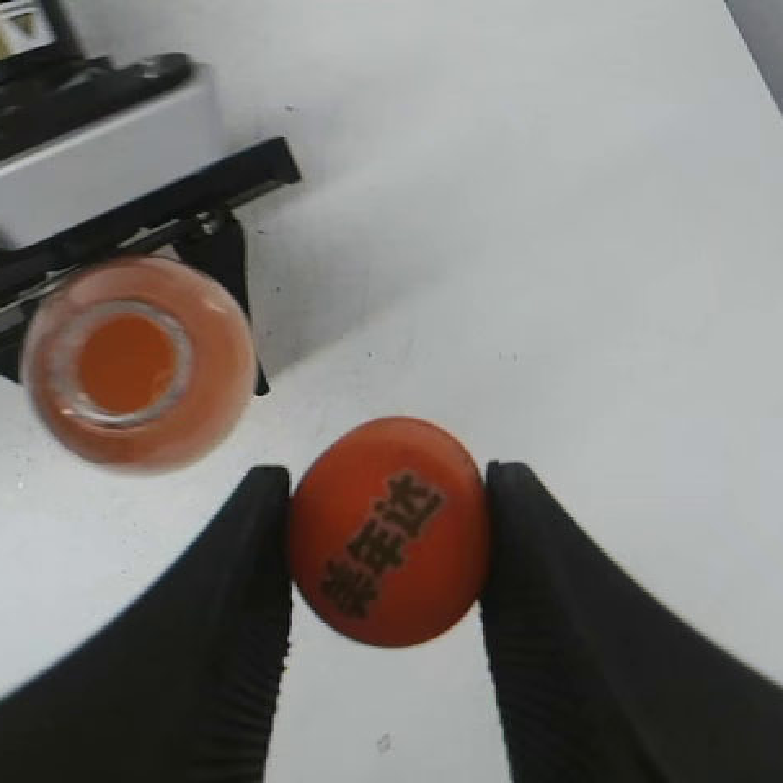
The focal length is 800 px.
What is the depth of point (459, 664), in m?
0.412
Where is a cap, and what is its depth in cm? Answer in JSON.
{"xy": [389, 529], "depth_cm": 10.6}
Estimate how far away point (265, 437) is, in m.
0.397
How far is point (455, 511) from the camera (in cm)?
10.7
